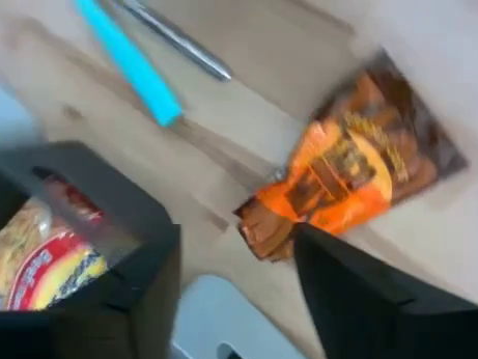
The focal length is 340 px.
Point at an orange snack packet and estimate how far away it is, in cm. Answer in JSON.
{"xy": [349, 171], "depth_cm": 18.6}
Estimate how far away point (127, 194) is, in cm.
24.8
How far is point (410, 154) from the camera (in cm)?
17.9
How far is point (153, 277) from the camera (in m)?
0.071
